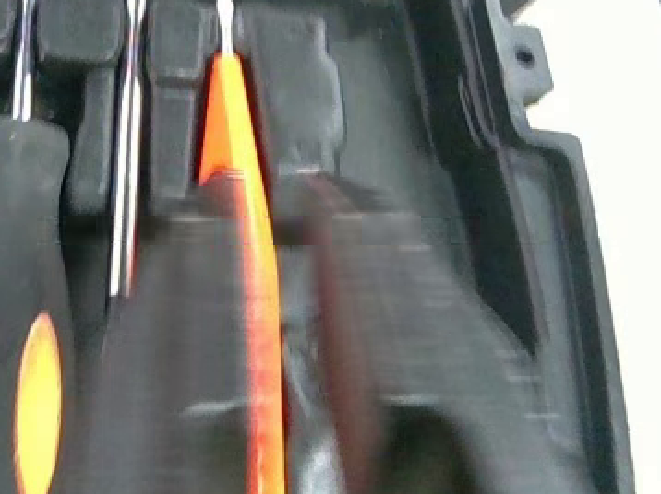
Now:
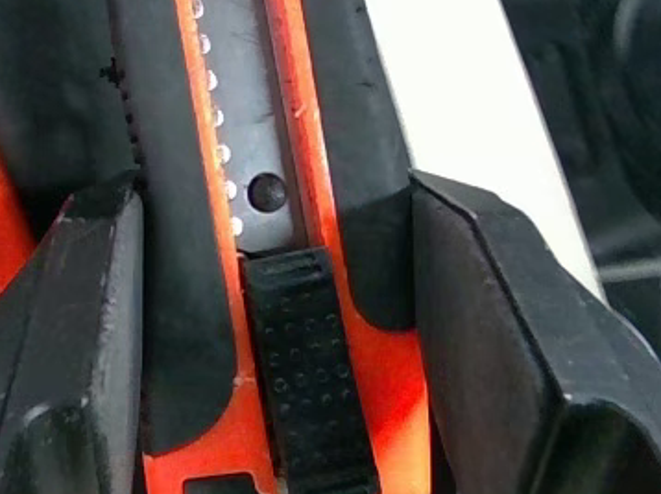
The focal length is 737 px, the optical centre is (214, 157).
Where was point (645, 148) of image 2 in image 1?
out of view
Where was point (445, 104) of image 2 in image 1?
[639, 254]
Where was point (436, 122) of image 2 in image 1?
[628, 268]
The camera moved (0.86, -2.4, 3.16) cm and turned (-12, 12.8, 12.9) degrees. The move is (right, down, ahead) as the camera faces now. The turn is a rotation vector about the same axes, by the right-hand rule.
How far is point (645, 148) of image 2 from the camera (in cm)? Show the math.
In image 1: out of view, so can't triangulate
Depth by eye ≈ 27.3 cm
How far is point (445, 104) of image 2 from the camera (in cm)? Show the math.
In image 1: (639, 254)
Lens distortion: small
Without the rotation = (639, 254) rotated by (12, -12.8, -12.9) degrees = (438, 26)
Shift in y = 26 - 104 = -78 px
Pixels from centre = 26 - 157 = -131 px
Depth = (focal length * move down - pixels from centre * move ahead) / shift = (737 * (-2.4) - (-131) * 3.16) / (-78) = (-1768.8 - (-413.96)) / (-78) = -1354.84 / (-78) = 17.4 cm
